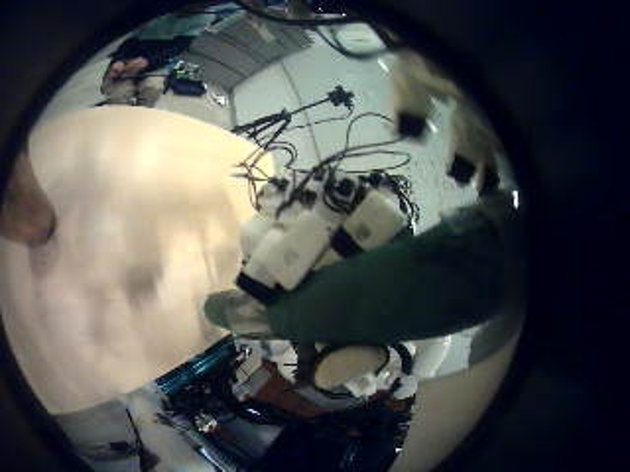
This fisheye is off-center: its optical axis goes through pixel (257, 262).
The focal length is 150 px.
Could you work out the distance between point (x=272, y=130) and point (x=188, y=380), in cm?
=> 172.4cm
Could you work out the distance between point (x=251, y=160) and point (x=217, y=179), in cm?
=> 25.7cm
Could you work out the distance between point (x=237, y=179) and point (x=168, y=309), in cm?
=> 50.2cm
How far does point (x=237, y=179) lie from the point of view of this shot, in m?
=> 0.521m
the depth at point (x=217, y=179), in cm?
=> 44.8cm
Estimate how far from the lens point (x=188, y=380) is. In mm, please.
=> 376mm
